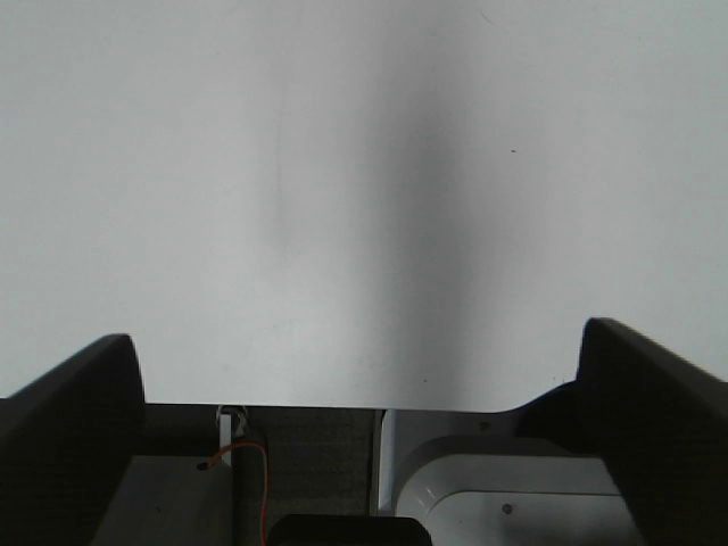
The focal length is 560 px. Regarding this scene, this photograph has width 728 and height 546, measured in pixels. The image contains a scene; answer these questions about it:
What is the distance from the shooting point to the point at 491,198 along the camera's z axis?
0.328 meters

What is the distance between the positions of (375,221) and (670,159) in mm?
175

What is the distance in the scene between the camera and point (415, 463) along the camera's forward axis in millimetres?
550

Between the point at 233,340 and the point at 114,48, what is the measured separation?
0.177 metres

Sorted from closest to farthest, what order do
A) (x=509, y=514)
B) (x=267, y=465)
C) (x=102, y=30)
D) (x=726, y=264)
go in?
(x=102, y=30) → (x=726, y=264) → (x=509, y=514) → (x=267, y=465)

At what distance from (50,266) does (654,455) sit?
12.76 inches

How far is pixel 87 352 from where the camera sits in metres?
0.108

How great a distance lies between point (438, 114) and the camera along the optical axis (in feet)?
1.056

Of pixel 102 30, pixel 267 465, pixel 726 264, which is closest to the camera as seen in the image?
pixel 102 30

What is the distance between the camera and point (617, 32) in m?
0.319

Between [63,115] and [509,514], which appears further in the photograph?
[509,514]

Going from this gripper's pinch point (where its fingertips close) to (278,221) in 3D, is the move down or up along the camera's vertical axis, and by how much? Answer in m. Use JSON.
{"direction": "up", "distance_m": 0.047}

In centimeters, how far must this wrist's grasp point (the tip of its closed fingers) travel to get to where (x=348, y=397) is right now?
22.7

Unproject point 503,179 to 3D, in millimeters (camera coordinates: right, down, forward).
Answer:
(82, -40, 327)

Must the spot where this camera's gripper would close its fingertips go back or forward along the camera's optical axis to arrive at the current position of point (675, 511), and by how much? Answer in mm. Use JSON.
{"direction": "back", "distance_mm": 30}

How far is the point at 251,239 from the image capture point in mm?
327

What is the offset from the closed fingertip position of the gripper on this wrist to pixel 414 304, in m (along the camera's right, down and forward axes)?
(0.031, 0.002, 0.213)

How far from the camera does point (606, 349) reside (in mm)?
110

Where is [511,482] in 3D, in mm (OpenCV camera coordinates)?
(135, 212, 511)

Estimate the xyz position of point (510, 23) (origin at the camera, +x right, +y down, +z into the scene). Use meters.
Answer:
(0.083, -0.126, 0.317)

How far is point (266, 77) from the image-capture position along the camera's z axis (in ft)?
1.038

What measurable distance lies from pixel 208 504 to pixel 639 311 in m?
0.876

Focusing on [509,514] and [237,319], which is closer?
[237,319]

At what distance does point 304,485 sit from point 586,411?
3.659ft

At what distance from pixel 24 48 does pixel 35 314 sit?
0.489 feet

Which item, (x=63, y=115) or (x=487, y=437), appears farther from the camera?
(x=487, y=437)

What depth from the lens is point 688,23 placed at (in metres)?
0.320
